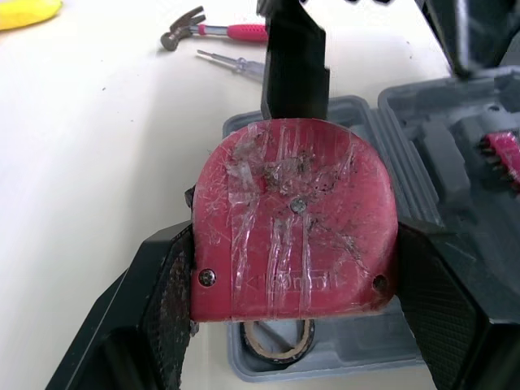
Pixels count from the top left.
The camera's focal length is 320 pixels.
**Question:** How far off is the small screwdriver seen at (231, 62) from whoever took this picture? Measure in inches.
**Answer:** 13.3

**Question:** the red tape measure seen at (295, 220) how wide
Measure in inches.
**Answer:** 2.3

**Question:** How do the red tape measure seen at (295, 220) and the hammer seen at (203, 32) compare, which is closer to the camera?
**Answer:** red tape measure

